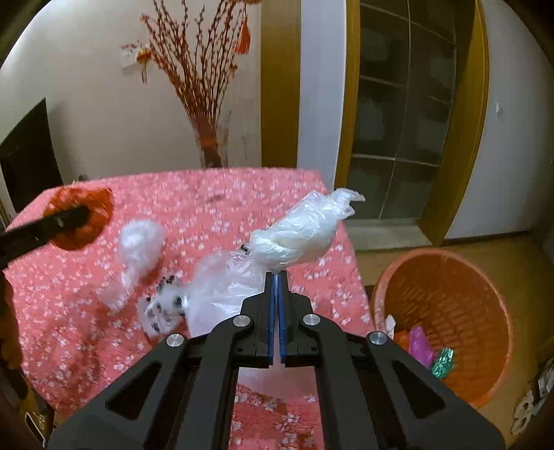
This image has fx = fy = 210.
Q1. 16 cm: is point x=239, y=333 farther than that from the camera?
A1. Nope

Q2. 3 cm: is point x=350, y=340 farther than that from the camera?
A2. Yep

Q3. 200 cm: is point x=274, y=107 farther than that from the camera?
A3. Nope

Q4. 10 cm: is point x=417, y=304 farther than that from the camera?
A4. Yep

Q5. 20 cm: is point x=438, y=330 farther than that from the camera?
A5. Yep

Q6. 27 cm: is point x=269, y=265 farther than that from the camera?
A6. Nope

